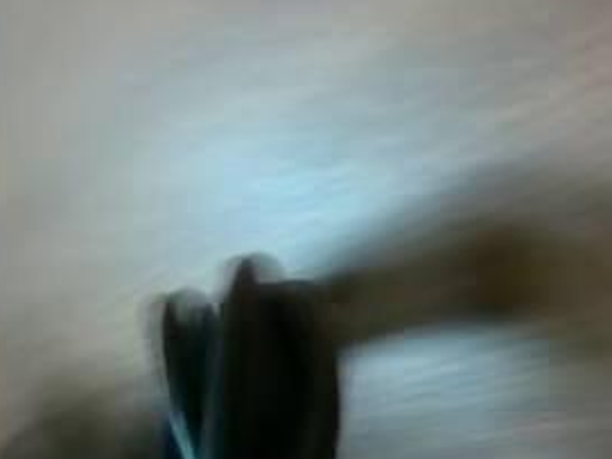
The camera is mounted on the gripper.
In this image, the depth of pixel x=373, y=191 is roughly 128 mm.
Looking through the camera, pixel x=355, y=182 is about 130 mm away.
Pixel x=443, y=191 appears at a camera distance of 120 mm.
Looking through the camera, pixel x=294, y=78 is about 135 mm away.
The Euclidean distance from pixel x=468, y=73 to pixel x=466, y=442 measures 60 mm.
